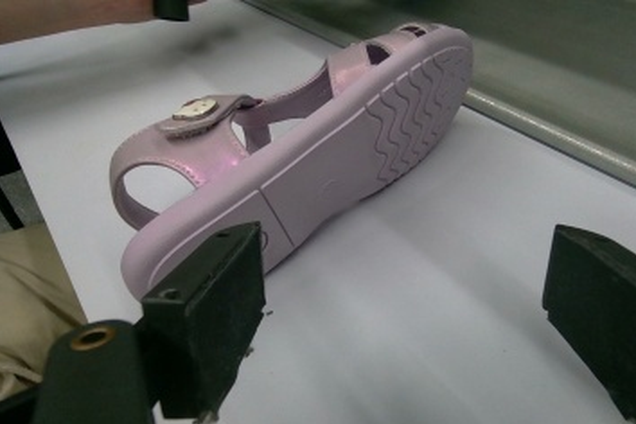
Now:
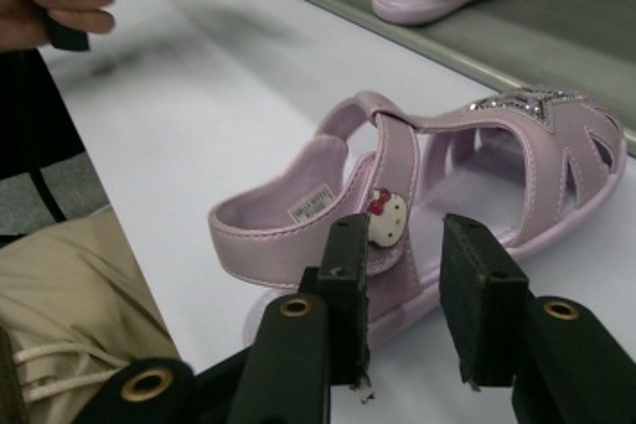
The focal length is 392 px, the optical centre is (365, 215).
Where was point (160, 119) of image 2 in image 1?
[97, 123]
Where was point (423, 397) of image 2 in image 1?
[354, 394]
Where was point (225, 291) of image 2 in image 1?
hidden
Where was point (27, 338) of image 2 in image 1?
out of view
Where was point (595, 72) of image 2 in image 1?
[530, 76]
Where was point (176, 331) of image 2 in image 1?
hidden
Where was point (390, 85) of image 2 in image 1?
hidden
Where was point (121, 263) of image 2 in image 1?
[55, 276]
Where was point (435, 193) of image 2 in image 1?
hidden
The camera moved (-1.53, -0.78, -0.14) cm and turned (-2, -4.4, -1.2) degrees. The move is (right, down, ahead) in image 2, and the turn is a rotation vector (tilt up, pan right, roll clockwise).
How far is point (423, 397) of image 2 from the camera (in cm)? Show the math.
Same point in image 1: (354, 394)
Lens distortion: small
Corrected for the turn = (354, 394) rotated by (2, 4.4, 1.2) degrees = (381, 378)
Parallax in x = 381 - 423 = -42 px
Pixels from centre = 381 - 365 = 16 px
Depth = (focal length * move right - pixels from centre * move ahead) / parallax = (392 * (-1.53) - 16 * (-0.14)) / (-42) = (-599.76 - (-2.24)) / (-42) = -597.52 / (-42) = 14.2 cm
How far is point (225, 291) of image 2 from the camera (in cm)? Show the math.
Same point in image 1: hidden, so can't triangulate
Estimated depth: about 17.9 cm
